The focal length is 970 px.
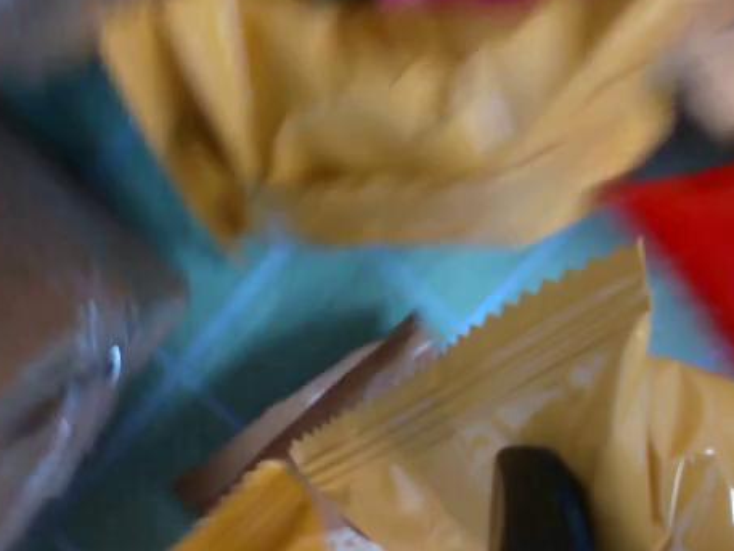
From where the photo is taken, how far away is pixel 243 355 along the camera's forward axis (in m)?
0.26

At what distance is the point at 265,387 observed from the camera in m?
0.27

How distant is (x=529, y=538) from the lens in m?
0.09

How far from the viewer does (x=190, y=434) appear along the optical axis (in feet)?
0.88

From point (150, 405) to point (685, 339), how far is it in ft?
0.48

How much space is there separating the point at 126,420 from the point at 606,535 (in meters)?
0.19

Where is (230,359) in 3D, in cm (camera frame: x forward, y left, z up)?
(26.4, 3.7, -2.3)

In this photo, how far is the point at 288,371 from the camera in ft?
0.87

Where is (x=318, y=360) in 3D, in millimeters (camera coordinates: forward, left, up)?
(264, 13, -23)

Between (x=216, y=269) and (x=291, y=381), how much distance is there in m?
0.04

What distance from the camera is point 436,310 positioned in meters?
0.26

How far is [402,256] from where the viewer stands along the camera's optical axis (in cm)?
26.1

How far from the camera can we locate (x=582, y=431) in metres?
0.11

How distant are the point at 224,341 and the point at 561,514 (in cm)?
17.9

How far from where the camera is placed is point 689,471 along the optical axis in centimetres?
10.6

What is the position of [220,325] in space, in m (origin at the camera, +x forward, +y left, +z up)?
(0.263, 0.040, -0.014)
